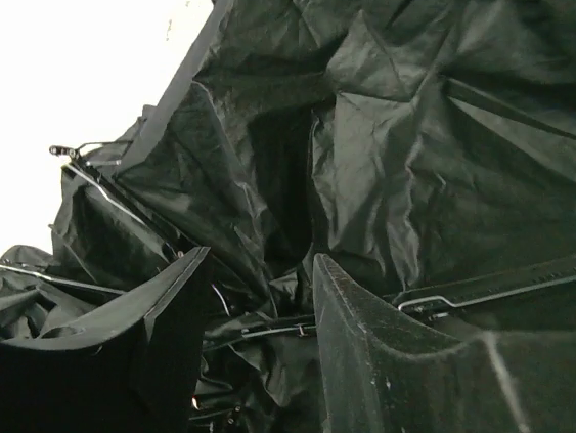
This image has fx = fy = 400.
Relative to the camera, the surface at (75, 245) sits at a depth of 0.240 meters.
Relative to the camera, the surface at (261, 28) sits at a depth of 0.162 meters.
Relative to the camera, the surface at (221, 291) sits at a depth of 0.231 meters.
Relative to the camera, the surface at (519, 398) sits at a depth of 0.030 meters.
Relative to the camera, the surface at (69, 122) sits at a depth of 0.784 meters.
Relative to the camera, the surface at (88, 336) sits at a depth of 0.070 meters.
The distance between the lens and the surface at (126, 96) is 0.686 meters.
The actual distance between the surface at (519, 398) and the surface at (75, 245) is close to 0.256 meters.
